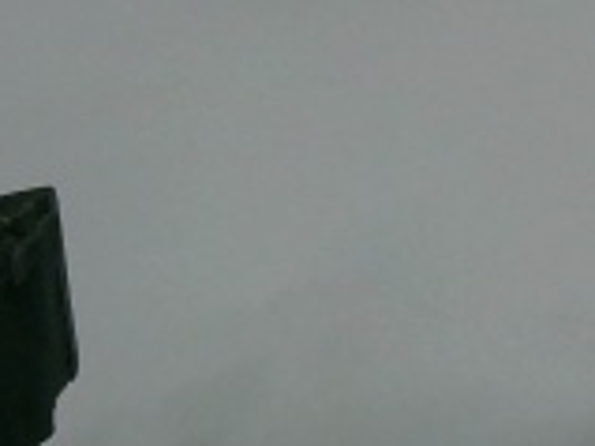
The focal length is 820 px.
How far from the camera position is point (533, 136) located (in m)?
0.224

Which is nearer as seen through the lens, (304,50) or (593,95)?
(593,95)

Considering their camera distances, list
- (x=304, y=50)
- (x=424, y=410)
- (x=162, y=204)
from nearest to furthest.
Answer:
(x=424, y=410), (x=162, y=204), (x=304, y=50)

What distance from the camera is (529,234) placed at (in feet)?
0.652

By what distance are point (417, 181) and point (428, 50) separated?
61 millimetres

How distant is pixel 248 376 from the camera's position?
0.178 metres

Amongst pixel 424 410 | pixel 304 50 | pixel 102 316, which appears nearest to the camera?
pixel 424 410

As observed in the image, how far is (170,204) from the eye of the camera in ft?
0.709

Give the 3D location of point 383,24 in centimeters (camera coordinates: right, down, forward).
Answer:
(2.9, -6.6, 26.8)

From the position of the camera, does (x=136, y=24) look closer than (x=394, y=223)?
No

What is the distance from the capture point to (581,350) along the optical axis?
0.571ft

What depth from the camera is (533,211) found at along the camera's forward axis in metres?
0.204

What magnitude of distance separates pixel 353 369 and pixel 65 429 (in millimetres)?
60

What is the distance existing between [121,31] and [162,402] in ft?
0.470

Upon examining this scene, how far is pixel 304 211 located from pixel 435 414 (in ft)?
0.216

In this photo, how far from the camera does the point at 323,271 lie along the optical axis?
19.6 centimetres

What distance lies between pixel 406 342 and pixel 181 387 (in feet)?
0.161

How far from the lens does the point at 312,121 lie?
0.769ft

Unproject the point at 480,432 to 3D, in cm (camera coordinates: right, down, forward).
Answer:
(3.8, 4.3, 16.3)

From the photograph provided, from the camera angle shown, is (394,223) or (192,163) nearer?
(394,223)

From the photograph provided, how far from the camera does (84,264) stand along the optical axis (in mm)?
204

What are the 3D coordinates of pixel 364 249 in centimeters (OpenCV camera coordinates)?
(1.7, 0.6, 20.0)
